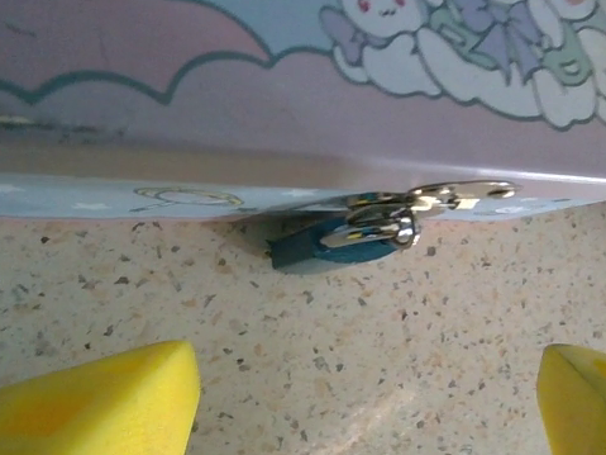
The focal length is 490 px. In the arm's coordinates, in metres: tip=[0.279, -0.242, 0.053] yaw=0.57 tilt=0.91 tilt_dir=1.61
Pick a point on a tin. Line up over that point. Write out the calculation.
Tin: at (273, 37)
Going straight down, the gripper lands at: (279, 357)
Error right in the image ≈ -0.035 m
Error up in the image ≈ 0.040 m
Image right, in the arm's axes = (cos(yaw), sin(yaw)) = (cos(0.57), sin(0.57)) = (0.842, 0.540)
Image up, in the arm's axes = (-sin(yaw), cos(yaw)) = (-0.540, 0.842)
Move = error right × image right + error up × image up = -0.035 × (0.842, 0.540) + 0.040 × (-0.540, 0.842) = (-0.051, 0.015) m
Target = tip + move = (0.279, -0.242) + (-0.051, 0.015) = (0.228, -0.227) m
Length of the move = √((-0.051)² + 0.015²) = 0.053 m
Lined up to begin with (within 0.02 m)? 0.053 ≥ 0.02, so no
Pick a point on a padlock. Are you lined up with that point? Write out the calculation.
Padlock: at (333, 242)
Going straight down, the gripper lands at: (279, 357)
Error right in the image ≈ 0.000 m
Error up in the image ≈ 0.025 m
Image right, in the arm's axes = (cos(yaw), sin(yaw)) = (cos(0.57), sin(0.57)) = (0.842, 0.540)
Image up, in the arm's axes = (-sin(yaw), cos(yaw)) = (-0.540, 0.842)
Move = error right × image right + error up × image up = 0.000 × (0.842, 0.540) + 0.025 × (-0.540, 0.842) = (-0.014, 0.021) m
Target = tip + move = (0.279, -0.242) + (-0.014, 0.021) = (0.265, -0.221) m
Length of the move = √((-0.014)² + 0.021²) = 0.025 m
Lined up (within 0.02 m)? 0.025 ≥ 0.02, so no
